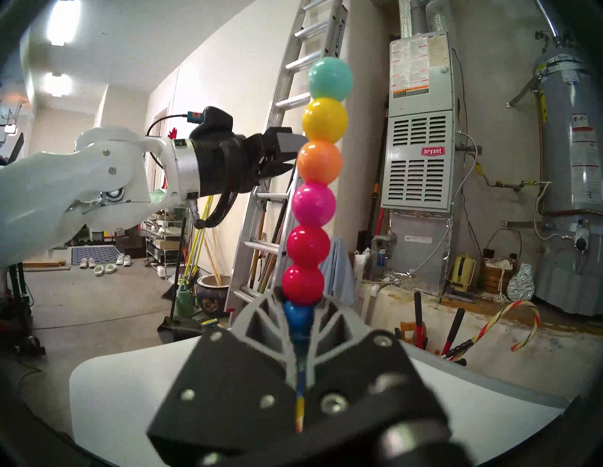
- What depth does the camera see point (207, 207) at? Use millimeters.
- 2308 mm
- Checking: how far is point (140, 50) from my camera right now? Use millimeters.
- 2818 mm
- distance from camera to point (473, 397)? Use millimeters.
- 242 mm
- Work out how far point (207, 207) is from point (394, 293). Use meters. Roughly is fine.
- 1.90 m
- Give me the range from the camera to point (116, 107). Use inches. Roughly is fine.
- 156 in
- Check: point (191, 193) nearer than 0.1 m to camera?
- No
